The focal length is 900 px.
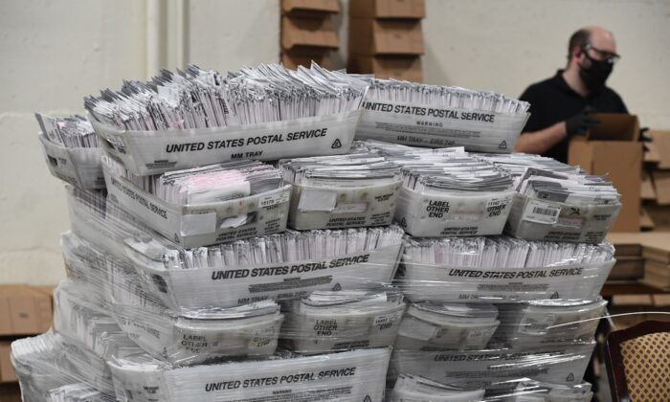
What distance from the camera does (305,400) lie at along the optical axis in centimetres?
208

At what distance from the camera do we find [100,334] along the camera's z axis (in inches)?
92.4

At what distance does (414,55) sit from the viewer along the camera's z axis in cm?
498

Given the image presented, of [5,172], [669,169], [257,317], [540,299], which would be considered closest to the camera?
[257,317]

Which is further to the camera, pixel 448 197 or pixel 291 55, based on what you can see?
pixel 291 55

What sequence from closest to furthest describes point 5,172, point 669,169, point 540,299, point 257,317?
point 257,317
point 540,299
point 5,172
point 669,169

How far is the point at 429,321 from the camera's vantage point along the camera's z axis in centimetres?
222

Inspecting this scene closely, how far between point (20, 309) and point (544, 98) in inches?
118

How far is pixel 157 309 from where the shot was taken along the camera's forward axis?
2.04 m

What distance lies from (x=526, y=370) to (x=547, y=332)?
4.8 inches

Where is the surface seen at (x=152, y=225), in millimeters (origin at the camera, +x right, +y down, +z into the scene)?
(-417, 56, 2059)

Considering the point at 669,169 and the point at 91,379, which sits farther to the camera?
the point at 669,169

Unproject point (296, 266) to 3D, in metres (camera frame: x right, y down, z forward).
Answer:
(-0.09, 0.15, 2.05)

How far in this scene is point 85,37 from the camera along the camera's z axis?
4684mm

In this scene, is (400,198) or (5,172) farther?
(5,172)

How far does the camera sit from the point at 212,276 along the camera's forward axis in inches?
76.5

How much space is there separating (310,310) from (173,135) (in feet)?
1.64

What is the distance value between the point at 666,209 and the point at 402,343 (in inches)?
157

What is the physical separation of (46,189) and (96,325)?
248 centimetres

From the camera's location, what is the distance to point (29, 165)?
464 cm

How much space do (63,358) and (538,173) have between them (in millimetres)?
1444

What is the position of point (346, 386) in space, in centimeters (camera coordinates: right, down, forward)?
(3, 44, 213)

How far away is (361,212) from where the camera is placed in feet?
7.04
